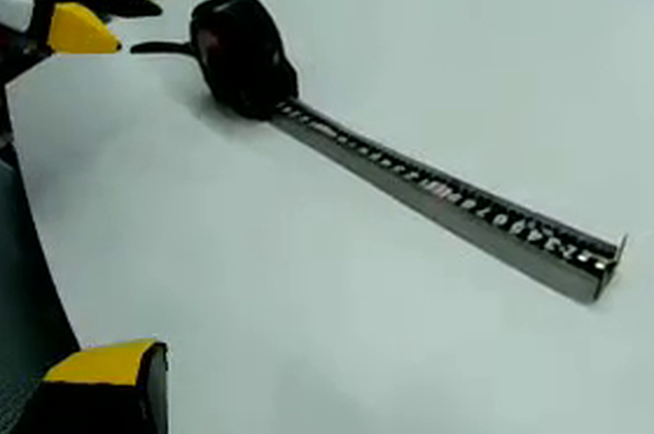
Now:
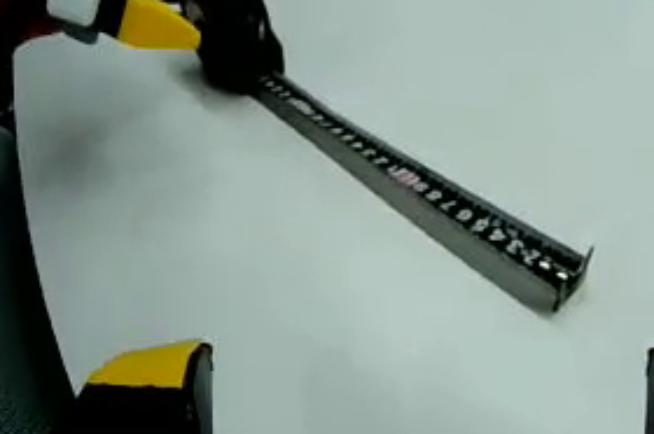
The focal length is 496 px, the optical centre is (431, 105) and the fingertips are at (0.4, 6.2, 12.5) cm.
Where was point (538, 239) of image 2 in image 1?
[573, 235]
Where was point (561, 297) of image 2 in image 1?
[602, 285]
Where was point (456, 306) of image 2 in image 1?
[502, 303]
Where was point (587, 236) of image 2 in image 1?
[616, 229]
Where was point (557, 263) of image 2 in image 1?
[594, 255]
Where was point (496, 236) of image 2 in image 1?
[533, 237]
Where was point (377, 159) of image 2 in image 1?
[407, 175]
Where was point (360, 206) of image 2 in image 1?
[393, 218]
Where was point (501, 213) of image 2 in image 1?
[535, 215]
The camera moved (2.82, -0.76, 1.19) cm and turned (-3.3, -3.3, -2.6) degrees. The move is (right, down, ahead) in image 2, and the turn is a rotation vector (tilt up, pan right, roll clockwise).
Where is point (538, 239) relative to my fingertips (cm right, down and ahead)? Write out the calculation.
Same point in image 1: (573, 235)
Lens distortion: small
Corrected for the turn = (573, 235) rotated by (3.3, 3.3, 2.6) degrees = (597, 214)
Shift in x = 597 - 538 = 59 px
Pixels from centre = 597 - 431 = 166 px
Depth = (focal length · move right - pixels from centre · move ahead) / shift = (496 · 2.82 - 166 · 1.19) / 59 = (1398.72 - 197.54) / 59 = 1201.18 / 59 = 20.4 cm
Right of the camera ≈ 4.6 cm
Down from the camera ≈ 5.7 cm
Offset = (right, down, depth) - fingertips = (4.6, 5.7, 20.4) - (0.4, 6.2, 12.5) = (4.2, -0.5, 7.9) cm
Between the fingers? no
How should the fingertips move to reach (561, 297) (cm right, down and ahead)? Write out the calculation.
Same point in image 1: (602, 285)
Lens distortion: too large to triangulate
Depth by eye ≈ 19.1 cm
Right of the camera ≈ 5.4 cm
Down from the camera ≈ 8.0 cm
Offset = (right, down, depth) - fingertips = (5.4, 8.0, 19.1) - (0.4, 6.2, 12.5) = (5.0, 1.8, 6.6) cm
Between the fingers? no
